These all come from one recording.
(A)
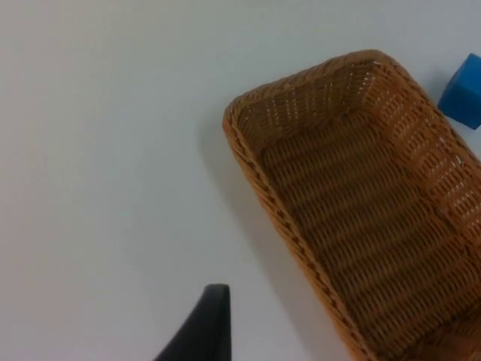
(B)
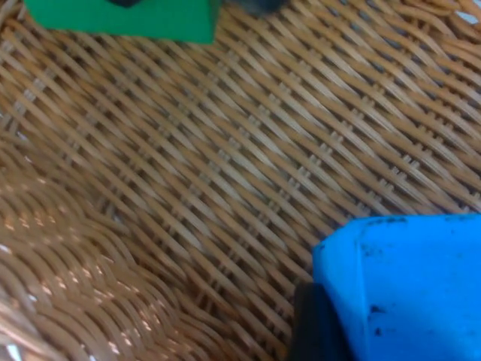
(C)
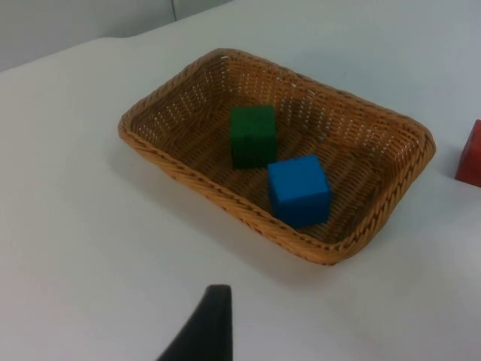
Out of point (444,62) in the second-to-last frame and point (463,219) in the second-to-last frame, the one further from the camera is point (444,62) in the second-to-last frame.
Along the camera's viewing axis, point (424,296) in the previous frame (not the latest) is 8.6 centimeters out.
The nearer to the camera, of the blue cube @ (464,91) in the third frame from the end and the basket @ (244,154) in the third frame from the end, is the basket.
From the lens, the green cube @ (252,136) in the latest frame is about 48.1 centimeters away.
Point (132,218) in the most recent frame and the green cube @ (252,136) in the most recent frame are 15.7 centimeters apart.
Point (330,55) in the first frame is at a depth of 54.2 centimeters.
